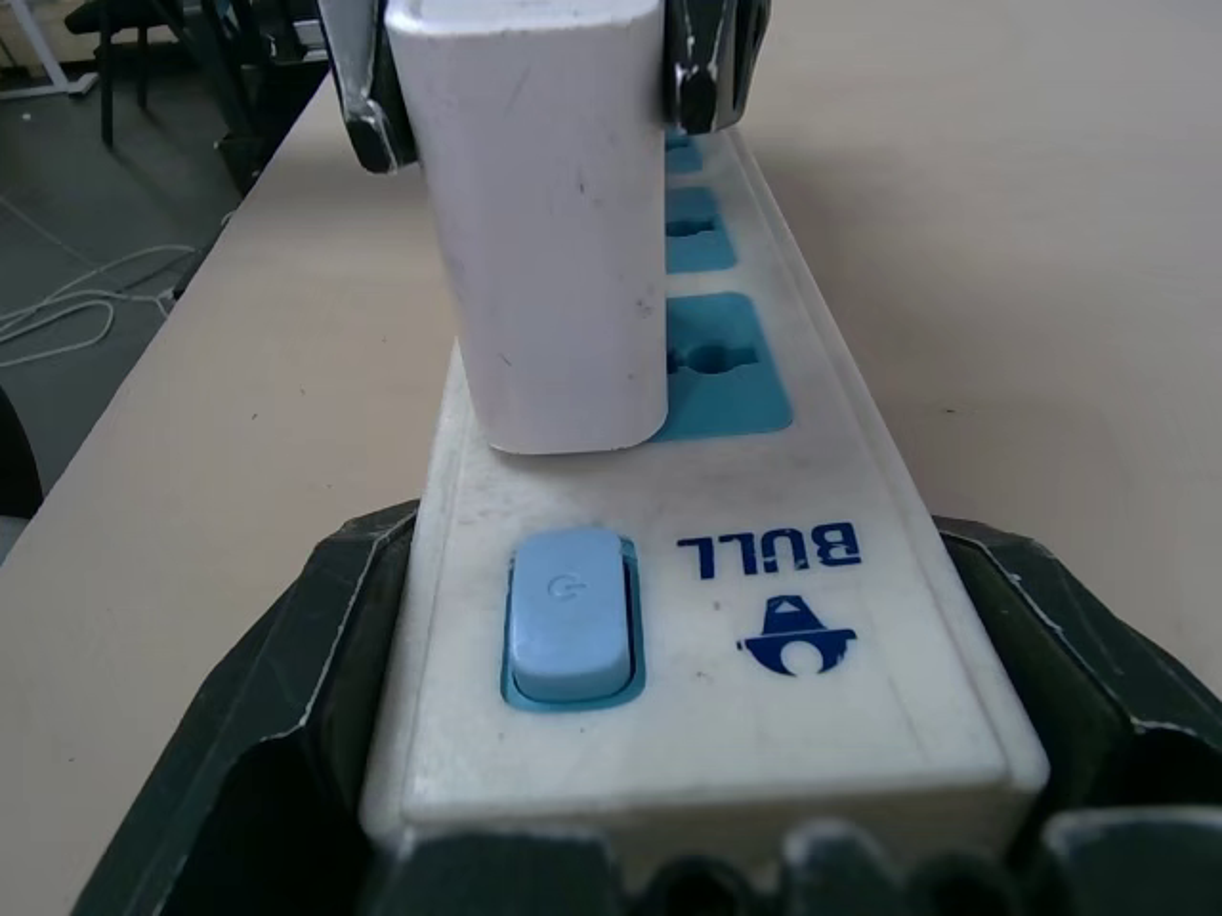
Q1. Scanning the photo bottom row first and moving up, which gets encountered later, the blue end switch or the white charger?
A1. The white charger.

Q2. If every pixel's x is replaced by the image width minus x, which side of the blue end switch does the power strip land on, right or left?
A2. Left.

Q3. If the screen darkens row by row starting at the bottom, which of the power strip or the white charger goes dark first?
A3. The power strip.

